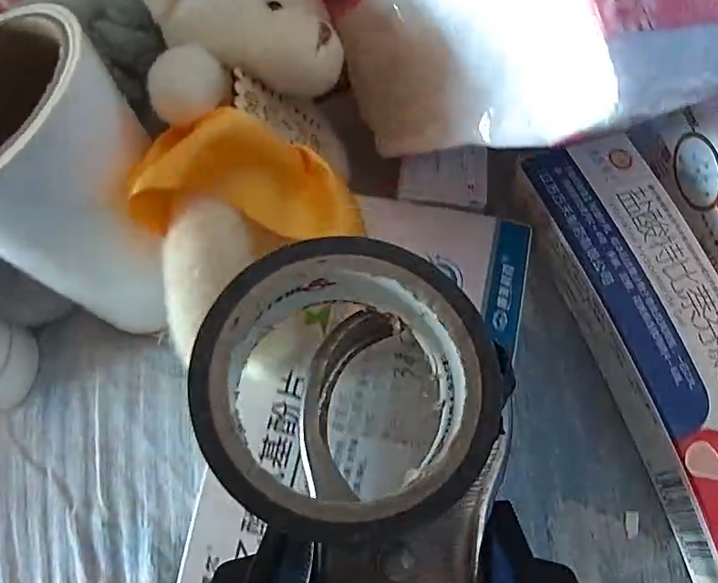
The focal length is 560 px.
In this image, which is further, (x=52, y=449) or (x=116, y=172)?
(x=52, y=449)

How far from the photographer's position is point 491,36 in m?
0.099

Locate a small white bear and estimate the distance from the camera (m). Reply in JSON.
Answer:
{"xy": [244, 57], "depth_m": 0.117}

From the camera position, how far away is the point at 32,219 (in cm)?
9.6

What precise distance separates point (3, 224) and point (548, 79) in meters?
0.105

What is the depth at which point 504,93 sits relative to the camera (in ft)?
0.341

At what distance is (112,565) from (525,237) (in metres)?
0.153

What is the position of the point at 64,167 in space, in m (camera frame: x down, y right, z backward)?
(-0.025, -0.054, -0.093)

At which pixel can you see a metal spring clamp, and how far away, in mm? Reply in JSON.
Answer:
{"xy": [390, 566], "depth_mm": 96}

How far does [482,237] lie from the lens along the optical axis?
0.152 metres

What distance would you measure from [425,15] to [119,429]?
141 mm

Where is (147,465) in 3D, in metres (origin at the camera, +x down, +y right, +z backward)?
(0.050, -0.063, -0.152)

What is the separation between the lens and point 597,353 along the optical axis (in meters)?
0.148

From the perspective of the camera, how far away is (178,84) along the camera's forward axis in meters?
0.111

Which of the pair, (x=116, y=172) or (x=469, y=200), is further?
(x=469, y=200)

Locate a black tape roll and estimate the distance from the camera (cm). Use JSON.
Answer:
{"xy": [345, 383], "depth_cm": 12.7}

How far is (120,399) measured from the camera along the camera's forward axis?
16.2 cm

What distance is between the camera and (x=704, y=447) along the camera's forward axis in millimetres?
116

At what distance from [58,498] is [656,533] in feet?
0.589

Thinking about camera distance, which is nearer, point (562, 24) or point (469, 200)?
point (562, 24)

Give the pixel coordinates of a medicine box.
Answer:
(453,265)
